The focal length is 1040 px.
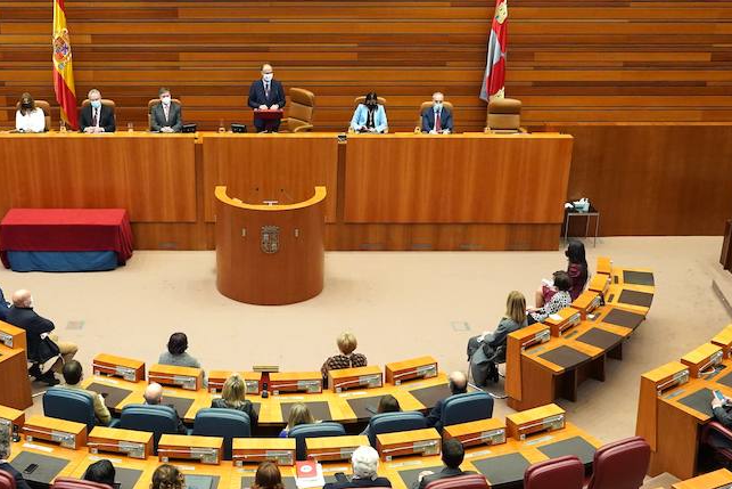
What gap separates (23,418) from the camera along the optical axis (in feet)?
23.2

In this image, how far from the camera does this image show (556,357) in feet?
29.4

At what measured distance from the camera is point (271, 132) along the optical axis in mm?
12834

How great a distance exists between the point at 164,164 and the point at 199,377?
4.65 meters

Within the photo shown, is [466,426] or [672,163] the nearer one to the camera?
[466,426]

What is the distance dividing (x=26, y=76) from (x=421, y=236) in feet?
18.5

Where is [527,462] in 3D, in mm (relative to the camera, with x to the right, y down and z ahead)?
(1052, 1431, 6887)

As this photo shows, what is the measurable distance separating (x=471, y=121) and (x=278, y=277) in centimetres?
447

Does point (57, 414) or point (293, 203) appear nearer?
point (57, 414)

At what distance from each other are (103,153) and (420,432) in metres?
6.73

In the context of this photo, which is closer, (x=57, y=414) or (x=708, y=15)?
(x=57, y=414)

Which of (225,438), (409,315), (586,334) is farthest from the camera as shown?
(409,315)

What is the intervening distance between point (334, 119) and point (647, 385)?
7041 mm

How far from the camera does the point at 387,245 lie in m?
13.0

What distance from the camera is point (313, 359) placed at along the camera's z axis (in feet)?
32.5

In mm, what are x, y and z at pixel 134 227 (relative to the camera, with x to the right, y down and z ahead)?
(-2858, -212, 12604)

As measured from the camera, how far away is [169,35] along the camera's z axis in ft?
44.5

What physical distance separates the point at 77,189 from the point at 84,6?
104 inches

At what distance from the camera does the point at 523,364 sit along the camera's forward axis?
894 cm

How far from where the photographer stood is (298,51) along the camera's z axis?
13.8 metres

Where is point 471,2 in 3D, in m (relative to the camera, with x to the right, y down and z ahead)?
(1.35, -3.12, 13.75)

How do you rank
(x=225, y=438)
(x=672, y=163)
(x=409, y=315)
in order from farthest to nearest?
(x=672, y=163) > (x=409, y=315) > (x=225, y=438)

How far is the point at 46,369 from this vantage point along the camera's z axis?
960 centimetres
